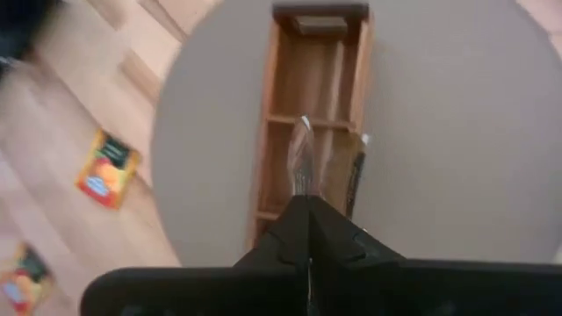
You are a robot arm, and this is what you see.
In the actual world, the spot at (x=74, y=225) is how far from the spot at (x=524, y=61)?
481 millimetres.
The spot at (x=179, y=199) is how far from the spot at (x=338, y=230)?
257 millimetres.
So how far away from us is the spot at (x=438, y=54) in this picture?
235 millimetres.
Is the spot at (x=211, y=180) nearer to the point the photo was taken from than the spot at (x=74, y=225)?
Yes.
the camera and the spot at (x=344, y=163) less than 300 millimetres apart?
Yes.
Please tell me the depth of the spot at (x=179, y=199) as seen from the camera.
302 millimetres.
